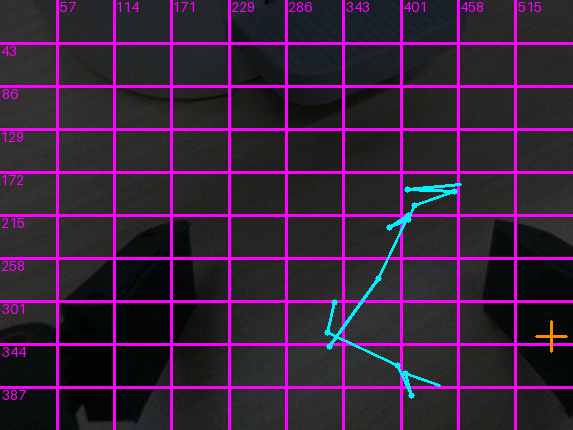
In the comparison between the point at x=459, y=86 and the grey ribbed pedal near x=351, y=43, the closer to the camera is the grey ribbed pedal near x=351, y=43.
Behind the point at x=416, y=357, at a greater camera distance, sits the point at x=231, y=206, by 1 inch.
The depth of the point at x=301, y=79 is 4 inches.
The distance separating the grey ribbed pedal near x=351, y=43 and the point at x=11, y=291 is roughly 5 inches.
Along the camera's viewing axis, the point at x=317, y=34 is 4 inches out.
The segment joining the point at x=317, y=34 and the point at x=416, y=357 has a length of 4 inches.
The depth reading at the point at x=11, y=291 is 4 inches.
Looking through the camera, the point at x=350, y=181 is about 5 inches away.
